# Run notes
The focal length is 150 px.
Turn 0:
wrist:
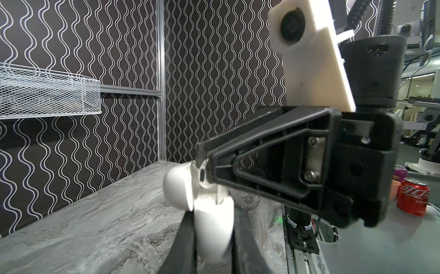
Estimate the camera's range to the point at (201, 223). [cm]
around 7.2 centimetres
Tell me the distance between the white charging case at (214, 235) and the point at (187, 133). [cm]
around 91.2 centimetres
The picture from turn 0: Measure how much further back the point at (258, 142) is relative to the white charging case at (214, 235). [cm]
around 2.1 centimetres
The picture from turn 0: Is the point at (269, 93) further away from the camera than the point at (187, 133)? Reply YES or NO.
NO
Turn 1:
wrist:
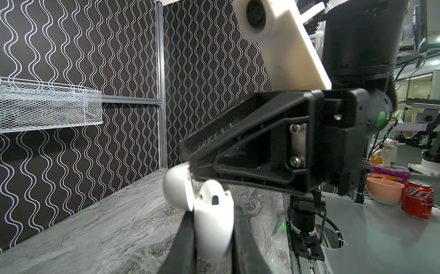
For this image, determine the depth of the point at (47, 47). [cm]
around 50.0 centimetres
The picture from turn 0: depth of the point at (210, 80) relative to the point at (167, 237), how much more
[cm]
around 42.8 centimetres
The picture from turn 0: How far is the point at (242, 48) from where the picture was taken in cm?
around 76.5 centimetres
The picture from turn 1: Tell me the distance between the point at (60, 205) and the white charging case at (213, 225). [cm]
around 75.6 centimetres
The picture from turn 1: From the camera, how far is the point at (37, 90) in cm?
around 45.5 centimetres
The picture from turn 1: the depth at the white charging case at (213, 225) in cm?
around 7.0 centimetres
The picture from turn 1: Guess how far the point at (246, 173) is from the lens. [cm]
around 9.9 centimetres
